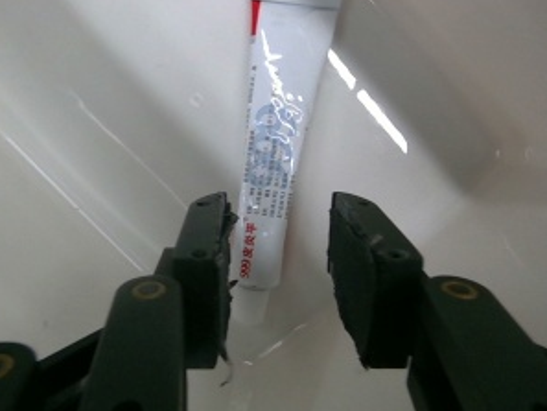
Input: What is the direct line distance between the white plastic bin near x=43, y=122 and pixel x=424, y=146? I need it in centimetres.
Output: 16.4 cm.
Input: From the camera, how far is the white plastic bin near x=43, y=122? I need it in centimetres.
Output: 17.2 cm.
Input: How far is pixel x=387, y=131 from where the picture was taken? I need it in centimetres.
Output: 16.5 cm.
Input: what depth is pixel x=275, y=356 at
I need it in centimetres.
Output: 18.8 cm.
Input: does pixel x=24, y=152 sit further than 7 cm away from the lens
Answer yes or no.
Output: Yes.
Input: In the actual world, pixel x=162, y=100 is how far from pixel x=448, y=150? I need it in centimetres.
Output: 11.9 cm.
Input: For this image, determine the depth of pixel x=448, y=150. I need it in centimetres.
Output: 16.5 cm.
